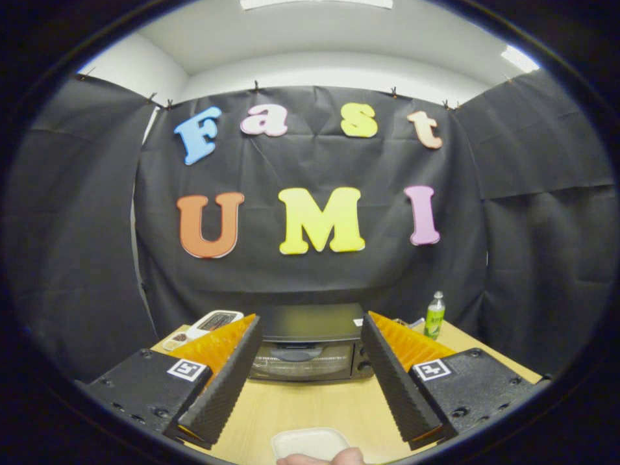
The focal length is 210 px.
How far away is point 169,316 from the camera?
73.9 cm

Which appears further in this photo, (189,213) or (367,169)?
(367,169)

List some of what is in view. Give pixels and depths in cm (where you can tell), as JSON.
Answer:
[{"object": "small dish", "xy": [176, 339], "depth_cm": 51.7}, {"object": "wooden table", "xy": [308, 408]}, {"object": "pale shallow dish", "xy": [310, 443]}, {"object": "dark toaster oven", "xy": [308, 349], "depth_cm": 38.4}, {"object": "green bottle", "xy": [434, 315], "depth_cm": 54.1}]

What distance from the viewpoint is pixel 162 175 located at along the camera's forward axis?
77.2cm

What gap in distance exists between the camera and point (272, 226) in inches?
32.98

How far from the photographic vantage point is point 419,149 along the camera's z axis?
0.916 metres

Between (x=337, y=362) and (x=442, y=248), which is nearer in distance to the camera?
(x=337, y=362)

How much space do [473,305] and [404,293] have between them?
530mm

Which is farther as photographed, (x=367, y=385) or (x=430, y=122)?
(x=430, y=122)

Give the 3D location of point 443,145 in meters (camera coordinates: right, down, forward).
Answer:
(0.765, -0.582, 0.914)

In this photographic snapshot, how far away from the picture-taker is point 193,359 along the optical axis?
74 millimetres

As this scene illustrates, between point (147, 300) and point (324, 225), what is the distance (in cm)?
95.6

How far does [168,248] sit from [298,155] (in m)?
0.746

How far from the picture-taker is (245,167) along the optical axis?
2.782ft

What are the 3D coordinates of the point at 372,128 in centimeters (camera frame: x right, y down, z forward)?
(31.9, -61.6, 92.0)

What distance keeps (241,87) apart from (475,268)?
180.1cm

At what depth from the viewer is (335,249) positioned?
0.850m

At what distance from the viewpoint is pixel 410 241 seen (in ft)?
2.811
